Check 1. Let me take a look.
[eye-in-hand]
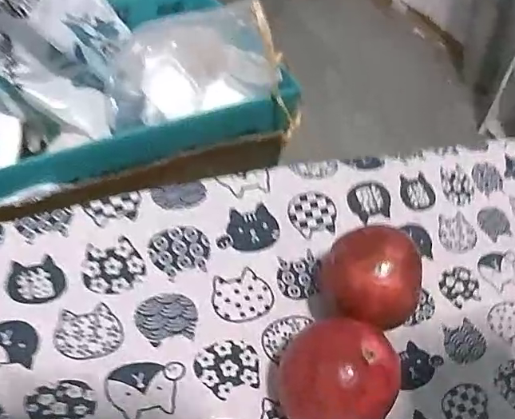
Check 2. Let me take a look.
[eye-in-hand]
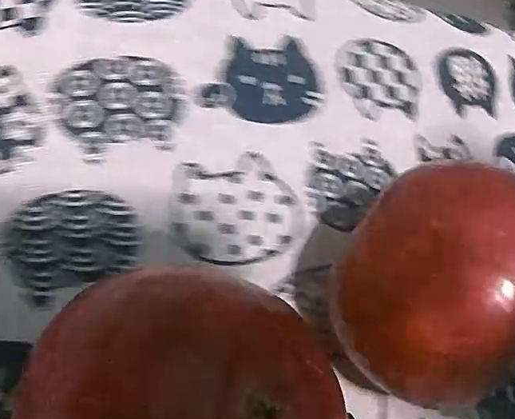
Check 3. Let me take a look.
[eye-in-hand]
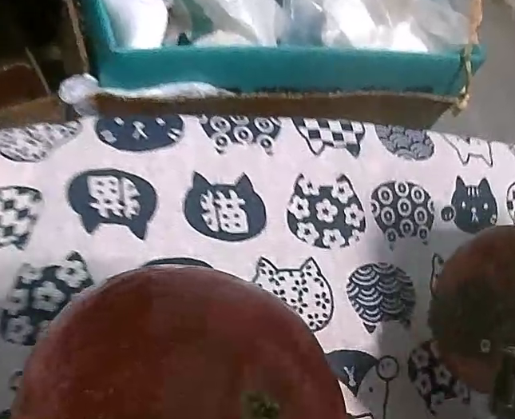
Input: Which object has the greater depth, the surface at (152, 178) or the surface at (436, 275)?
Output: The surface at (436, 275).
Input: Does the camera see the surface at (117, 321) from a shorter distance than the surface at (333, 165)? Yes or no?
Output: Yes.
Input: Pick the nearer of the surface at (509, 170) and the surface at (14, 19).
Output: The surface at (509, 170).
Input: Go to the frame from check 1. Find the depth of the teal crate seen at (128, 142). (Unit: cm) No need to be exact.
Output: 43 cm.
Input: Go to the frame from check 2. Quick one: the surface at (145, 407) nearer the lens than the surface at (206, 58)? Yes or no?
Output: Yes.
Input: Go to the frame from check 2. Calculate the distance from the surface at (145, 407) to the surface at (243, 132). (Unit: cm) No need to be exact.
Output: 11 cm.
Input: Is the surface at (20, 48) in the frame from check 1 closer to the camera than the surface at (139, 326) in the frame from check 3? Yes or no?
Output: No.
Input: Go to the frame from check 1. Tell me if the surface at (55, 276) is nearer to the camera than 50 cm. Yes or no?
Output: Yes.
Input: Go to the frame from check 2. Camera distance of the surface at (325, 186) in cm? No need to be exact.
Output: 17 cm.
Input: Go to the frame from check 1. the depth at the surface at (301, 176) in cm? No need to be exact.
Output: 38 cm.
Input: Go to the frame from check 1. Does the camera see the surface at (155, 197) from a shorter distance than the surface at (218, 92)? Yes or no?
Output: Yes.
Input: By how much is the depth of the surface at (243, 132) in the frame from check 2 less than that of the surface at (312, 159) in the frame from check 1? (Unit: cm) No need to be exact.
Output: 87 cm.
